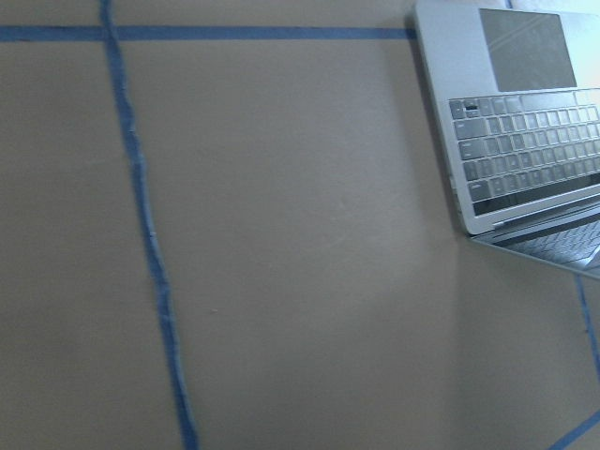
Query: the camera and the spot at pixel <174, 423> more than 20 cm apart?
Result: Yes.
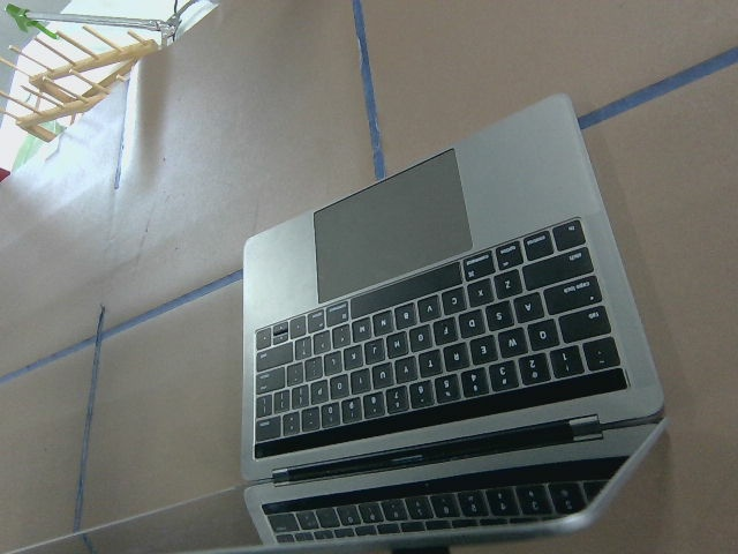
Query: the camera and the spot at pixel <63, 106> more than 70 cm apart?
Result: Yes.
